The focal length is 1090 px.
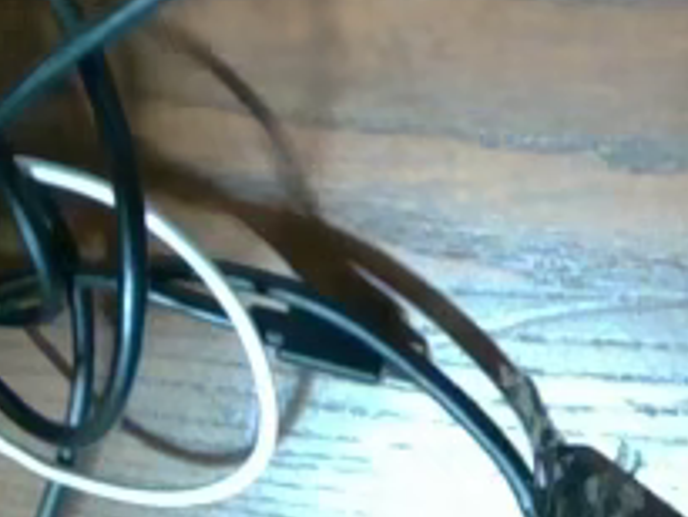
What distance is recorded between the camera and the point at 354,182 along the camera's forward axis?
19.6 cm

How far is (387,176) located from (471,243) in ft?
0.06

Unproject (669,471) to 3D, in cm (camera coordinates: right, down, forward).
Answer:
(5.2, 3.4, 18.9)

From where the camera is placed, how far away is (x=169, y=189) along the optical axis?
0.21m

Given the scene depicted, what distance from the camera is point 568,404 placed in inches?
7.56

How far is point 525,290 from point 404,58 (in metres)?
0.04

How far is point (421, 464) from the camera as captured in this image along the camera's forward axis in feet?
0.67

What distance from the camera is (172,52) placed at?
7.94 inches

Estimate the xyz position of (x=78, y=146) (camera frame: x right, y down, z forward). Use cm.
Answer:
(-5.4, -2.3, 21.4)

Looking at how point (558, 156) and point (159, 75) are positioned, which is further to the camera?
point (159, 75)

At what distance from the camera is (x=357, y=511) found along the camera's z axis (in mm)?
212

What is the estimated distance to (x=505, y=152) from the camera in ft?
0.61

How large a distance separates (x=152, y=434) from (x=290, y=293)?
0.160 feet

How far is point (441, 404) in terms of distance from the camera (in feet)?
0.65

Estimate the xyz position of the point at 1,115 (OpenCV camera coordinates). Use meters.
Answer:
(-0.065, -0.027, 0.199)

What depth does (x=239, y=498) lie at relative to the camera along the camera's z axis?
0.22m

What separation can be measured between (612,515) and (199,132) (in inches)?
5.34

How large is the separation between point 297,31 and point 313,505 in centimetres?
9.1
